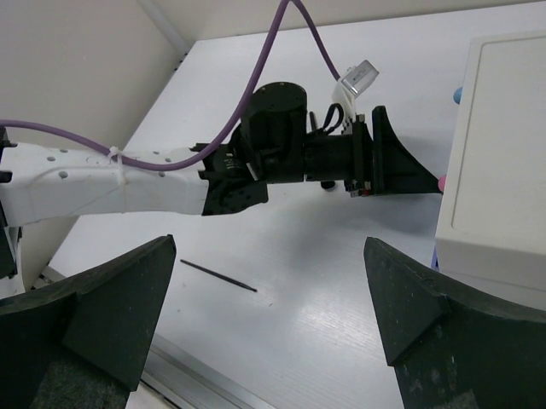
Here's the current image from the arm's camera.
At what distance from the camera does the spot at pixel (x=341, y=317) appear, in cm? 42.1 cm or so.
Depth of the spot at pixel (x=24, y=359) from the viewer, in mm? 64 mm.
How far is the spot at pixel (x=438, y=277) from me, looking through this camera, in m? I'd estimate 0.097 m.
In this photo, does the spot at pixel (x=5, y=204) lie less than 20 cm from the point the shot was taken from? no
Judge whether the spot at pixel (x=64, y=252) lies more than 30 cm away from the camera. yes
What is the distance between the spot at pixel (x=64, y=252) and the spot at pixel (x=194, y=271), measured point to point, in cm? Approximately 37.8 cm.
